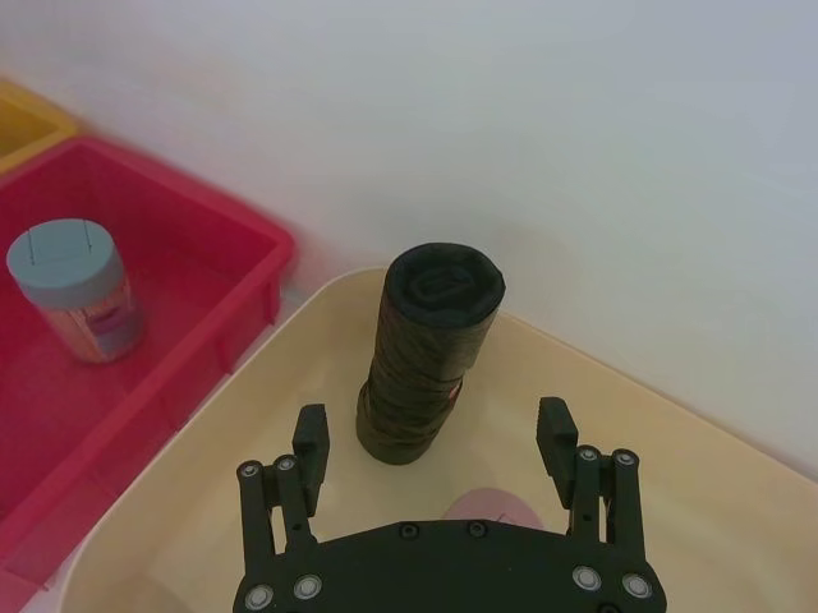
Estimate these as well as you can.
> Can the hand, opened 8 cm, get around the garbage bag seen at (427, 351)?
yes
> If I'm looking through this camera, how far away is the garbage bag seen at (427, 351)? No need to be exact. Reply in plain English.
Somewhere near 20 cm.
